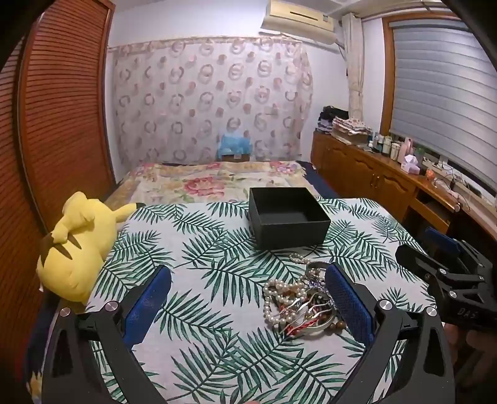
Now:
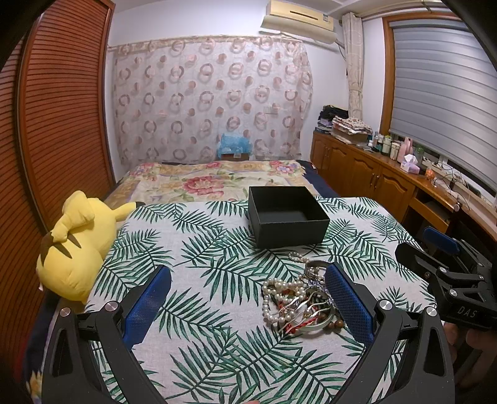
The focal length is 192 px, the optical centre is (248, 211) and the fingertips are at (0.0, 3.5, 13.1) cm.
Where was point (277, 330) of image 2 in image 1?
[279, 332]
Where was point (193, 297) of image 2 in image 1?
[194, 299]
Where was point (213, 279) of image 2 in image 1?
[214, 281]
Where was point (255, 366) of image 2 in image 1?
[256, 367]
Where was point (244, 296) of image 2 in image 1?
[245, 298]
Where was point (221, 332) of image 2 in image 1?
[222, 334]
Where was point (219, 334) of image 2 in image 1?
[220, 336]
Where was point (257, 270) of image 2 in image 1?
[258, 271]
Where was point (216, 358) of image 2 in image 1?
[217, 360]
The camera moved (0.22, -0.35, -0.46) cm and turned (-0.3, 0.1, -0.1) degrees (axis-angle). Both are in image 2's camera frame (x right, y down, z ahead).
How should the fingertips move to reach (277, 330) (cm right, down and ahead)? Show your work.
Same point in image 1: (279, 332)
Lens distortion: too large to triangulate
Estimated depth ≈ 20.5 cm
Right of the camera ≈ 3.7 cm
Down from the camera ≈ 15.0 cm
Offset = (right, down, depth) - fingertips = (3.7, 15.0, 20.5) - (0.0, 3.5, 13.1) = (3.7, 11.5, 7.4) cm
Between the fingers? no
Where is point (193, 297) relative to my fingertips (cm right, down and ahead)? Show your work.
Same point in image 1: (194, 299)
Lens distortion: too large to triangulate
Estimated depth ≈ 23.9 cm
Right of the camera ≈ -7.6 cm
Down from the camera ≈ 11.9 cm
Offset = (right, down, depth) - fingertips = (-7.6, 11.9, 23.9) - (0.0, 3.5, 13.1) = (-7.6, 8.4, 10.8) cm
Between the fingers? no
